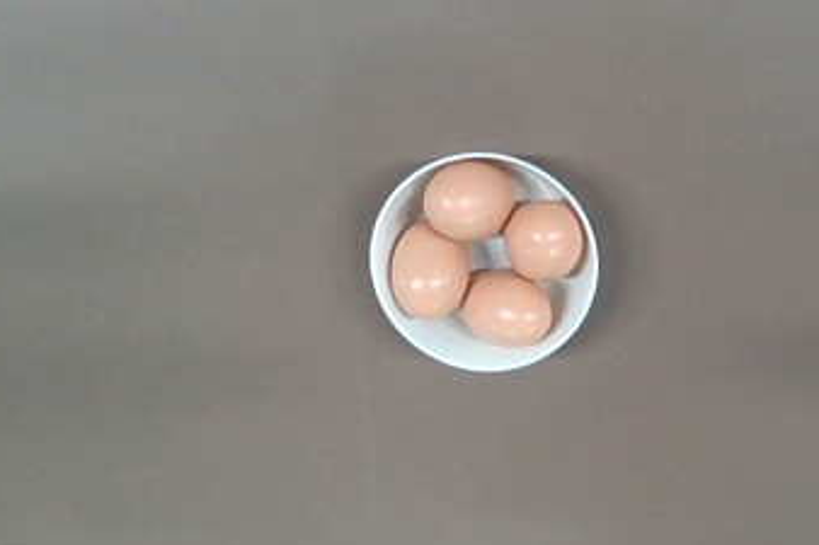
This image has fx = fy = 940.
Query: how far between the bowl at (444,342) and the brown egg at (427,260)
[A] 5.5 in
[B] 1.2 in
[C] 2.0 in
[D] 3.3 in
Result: [C] 2.0 in
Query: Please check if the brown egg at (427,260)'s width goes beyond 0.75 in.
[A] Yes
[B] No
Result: [A] Yes
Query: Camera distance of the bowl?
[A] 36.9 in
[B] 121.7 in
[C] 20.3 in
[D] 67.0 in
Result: [C] 20.3 in
